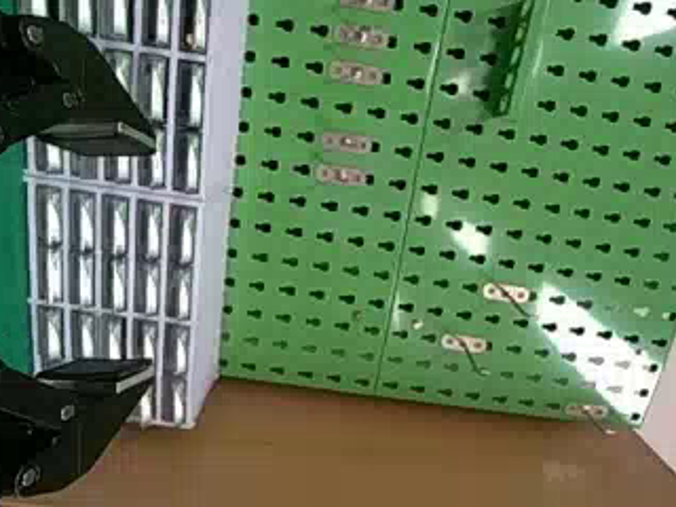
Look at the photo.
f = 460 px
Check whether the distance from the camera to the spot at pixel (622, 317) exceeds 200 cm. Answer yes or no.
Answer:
No
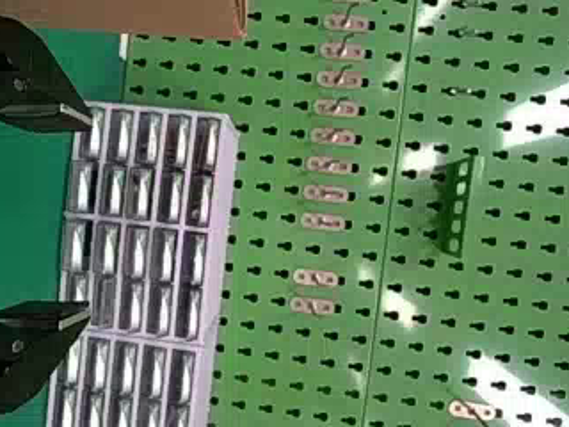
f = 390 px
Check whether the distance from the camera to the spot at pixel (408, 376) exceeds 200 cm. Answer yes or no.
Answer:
No
